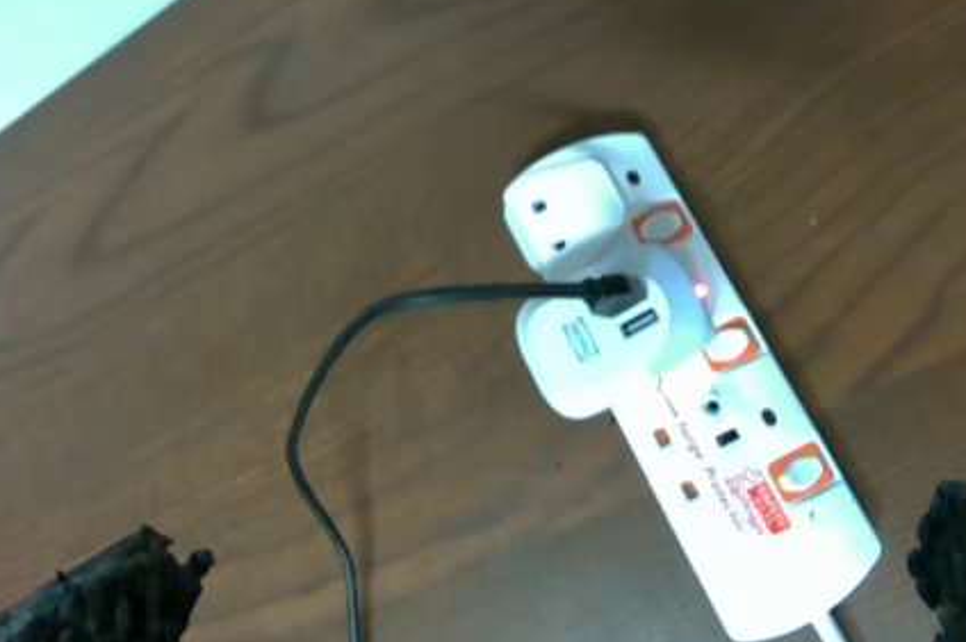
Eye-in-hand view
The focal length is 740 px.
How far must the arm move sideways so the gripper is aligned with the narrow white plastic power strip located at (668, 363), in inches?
2.0 inches to the right
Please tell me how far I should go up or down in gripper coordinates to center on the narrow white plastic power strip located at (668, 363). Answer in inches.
2.3 inches down
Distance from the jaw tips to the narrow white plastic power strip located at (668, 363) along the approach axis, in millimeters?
roughly 159 millimeters
